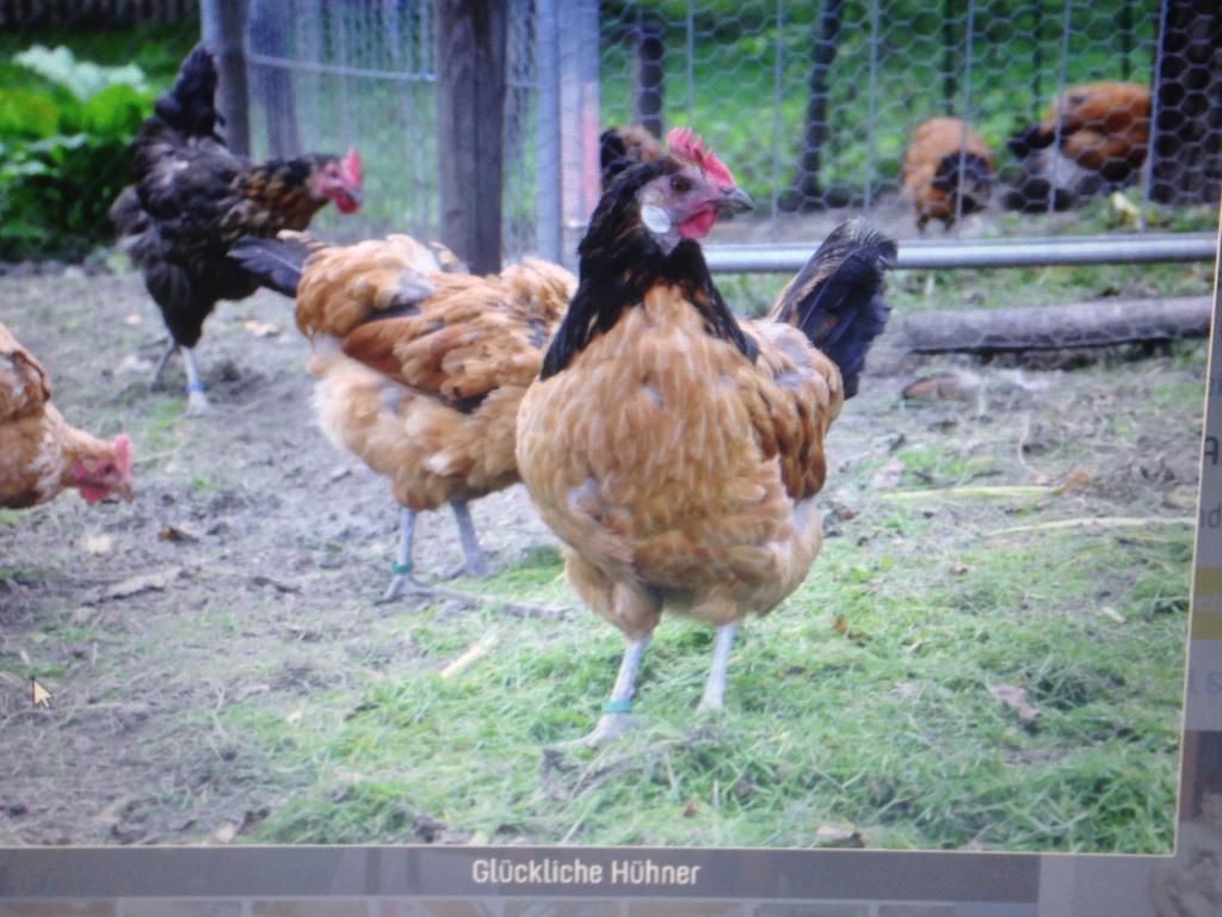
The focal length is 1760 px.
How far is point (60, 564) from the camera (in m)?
1.187
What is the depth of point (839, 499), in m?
1.229
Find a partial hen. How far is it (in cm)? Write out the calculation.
Position in the image: (690, 414)
Edges: (616, 732), (723, 165)
Size in pixels = √((723 − 616)² + (732 − 165)²) = 577 px
Real size ≈ 38.0 cm
Distance from the camera = focal length × real size ÷ size in pixels = 1760 × 38.0 ÷ 577 = 115.9 cm
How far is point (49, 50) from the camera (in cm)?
115.8
